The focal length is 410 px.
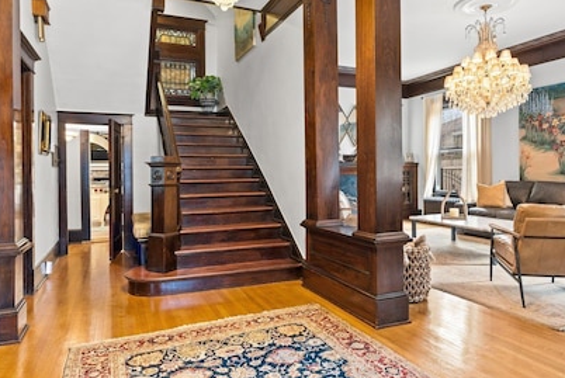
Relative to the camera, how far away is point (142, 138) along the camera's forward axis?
6.64 m

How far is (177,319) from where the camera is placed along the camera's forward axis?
10.5 feet

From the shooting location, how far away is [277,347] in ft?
8.67

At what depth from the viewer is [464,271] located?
4498 millimetres

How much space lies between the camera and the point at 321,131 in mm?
3841

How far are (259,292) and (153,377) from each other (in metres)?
1.68

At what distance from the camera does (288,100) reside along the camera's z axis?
4575mm

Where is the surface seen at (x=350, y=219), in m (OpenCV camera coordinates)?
(0.76, 0.34, 4.48)

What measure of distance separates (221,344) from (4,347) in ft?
4.61

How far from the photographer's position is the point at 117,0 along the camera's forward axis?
5120 millimetres

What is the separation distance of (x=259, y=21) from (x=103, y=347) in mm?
4283

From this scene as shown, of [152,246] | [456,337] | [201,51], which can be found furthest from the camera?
[201,51]

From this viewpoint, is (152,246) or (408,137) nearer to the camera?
(152,246)

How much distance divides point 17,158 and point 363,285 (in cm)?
268

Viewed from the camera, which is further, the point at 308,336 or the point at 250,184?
the point at 250,184

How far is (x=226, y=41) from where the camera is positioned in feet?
23.9

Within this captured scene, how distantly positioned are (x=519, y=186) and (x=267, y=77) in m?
4.86

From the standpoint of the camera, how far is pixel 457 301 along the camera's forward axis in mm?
3515

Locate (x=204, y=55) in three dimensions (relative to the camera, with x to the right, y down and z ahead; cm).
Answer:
(-165, -285, 877)

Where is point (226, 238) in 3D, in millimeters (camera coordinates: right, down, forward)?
(-610, 547, 4570)

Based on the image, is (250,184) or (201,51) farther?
(201,51)

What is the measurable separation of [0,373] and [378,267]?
2408 mm

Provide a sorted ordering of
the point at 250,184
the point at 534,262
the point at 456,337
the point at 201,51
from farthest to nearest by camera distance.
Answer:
the point at 201,51 > the point at 250,184 > the point at 534,262 > the point at 456,337
